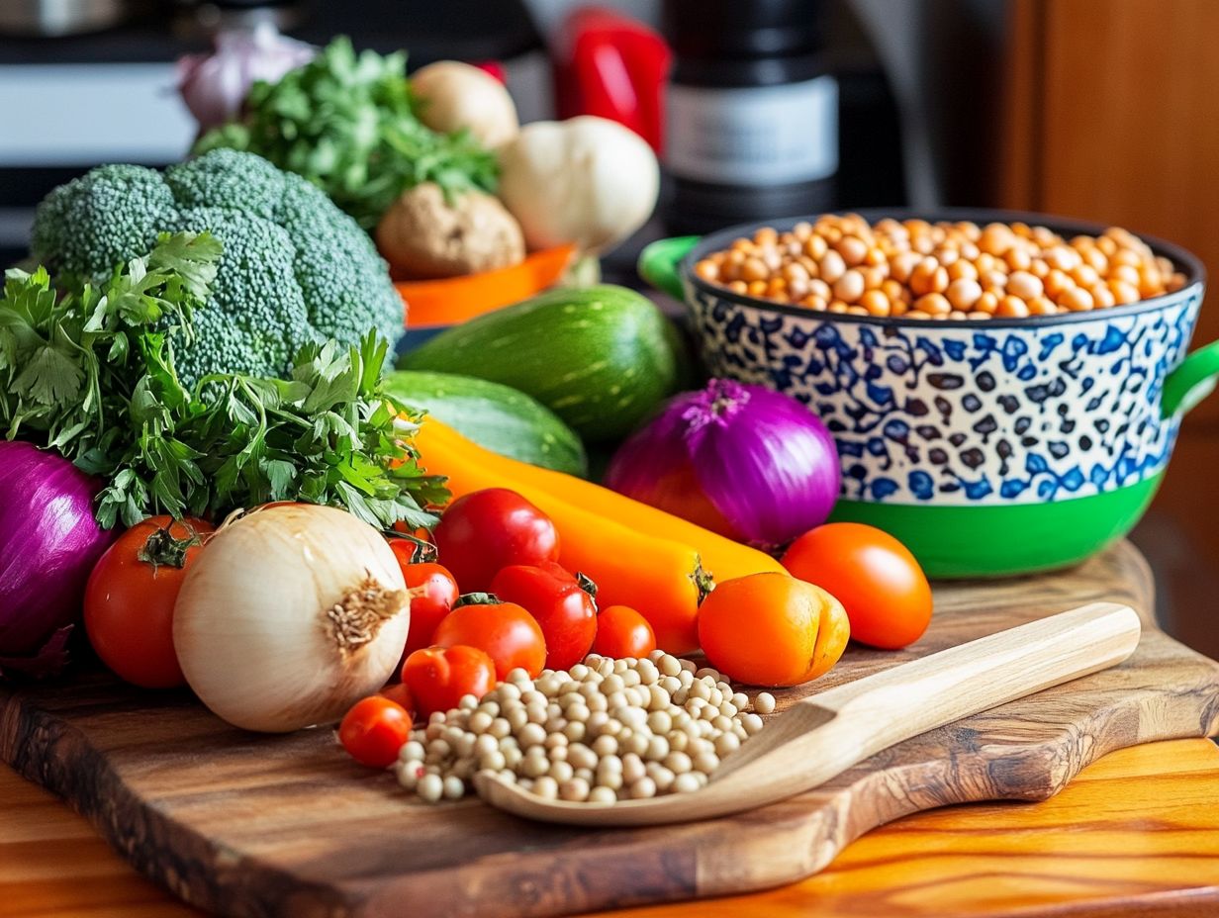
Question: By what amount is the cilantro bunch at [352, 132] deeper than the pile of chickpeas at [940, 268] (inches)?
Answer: 7.1 in

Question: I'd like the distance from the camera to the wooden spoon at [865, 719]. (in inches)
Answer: 30.5 in

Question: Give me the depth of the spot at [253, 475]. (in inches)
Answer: 32.7 in

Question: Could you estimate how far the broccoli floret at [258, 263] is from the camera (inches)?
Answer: 35.6 in

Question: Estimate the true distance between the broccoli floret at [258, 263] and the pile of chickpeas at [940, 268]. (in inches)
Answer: 10.7 in

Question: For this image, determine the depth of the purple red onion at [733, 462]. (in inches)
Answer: 35.7 in

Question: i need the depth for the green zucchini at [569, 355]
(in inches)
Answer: 40.5 in

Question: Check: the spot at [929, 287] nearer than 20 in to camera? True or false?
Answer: False

